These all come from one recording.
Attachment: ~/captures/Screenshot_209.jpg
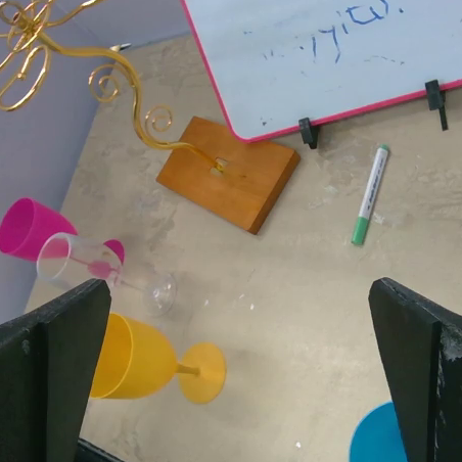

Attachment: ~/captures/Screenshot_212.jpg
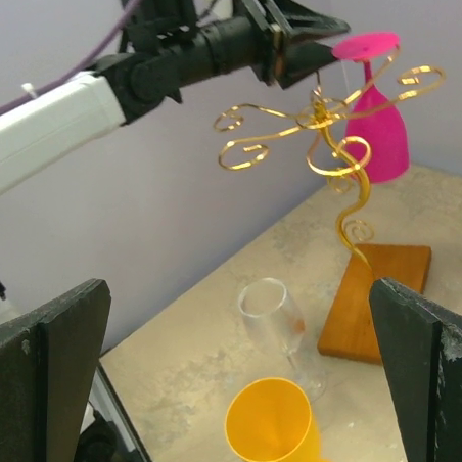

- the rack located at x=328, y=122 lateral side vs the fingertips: Right.
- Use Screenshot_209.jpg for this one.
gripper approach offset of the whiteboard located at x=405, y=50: 37.3 cm.
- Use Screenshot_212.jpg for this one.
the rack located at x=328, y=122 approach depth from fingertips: 31.5 cm.
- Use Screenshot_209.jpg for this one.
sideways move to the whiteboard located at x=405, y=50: 17.5 cm to the right.
